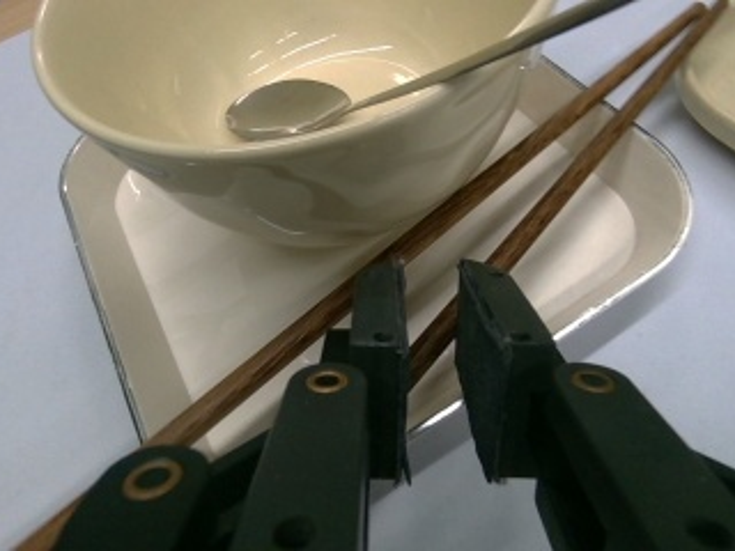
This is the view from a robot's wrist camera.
| 3D dist the small square plate at pixel (648,196) to the spoon at pixel (285,106) | 11.1 centimetres |
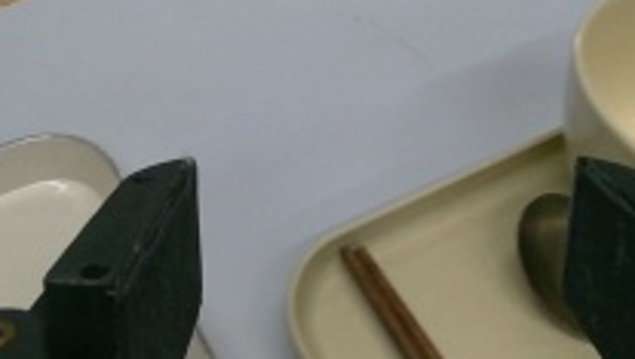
| 3D dist point (596,323) to point (351,286) | 14.1 centimetres |
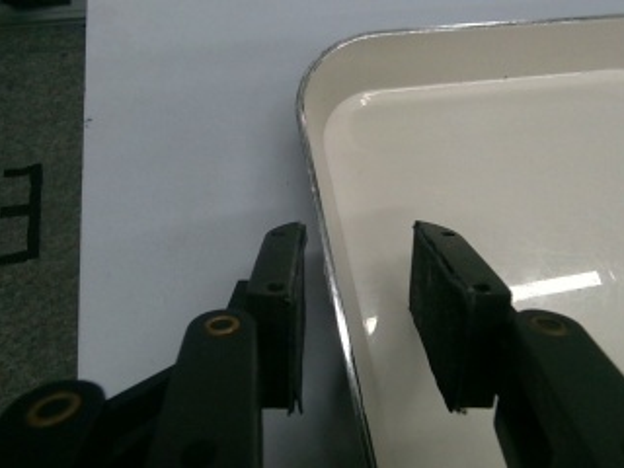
| 3D dist the pale blue tabletop at pixel (184,147) to the small tray at pixel (527,155) | 11.1 centimetres |
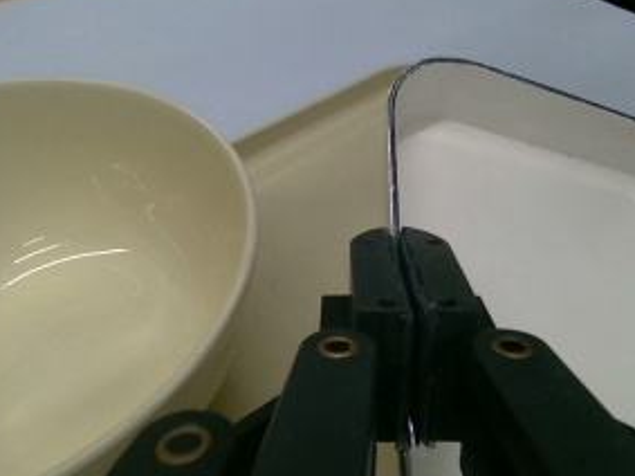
| 3D dist point (411,297) to the bowl at pixel (37,277) | 14.9 centimetres |
